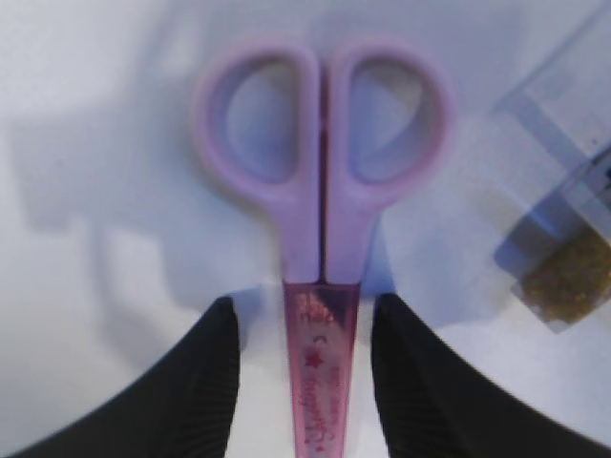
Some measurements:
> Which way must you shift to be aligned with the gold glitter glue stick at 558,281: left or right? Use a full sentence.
For alignment with the gold glitter glue stick at 558,281, the direction of travel is right.
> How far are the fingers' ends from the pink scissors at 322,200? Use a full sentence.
The separation between the fingertips and the pink scissors at 322,200 measures 3.3 centimetres.
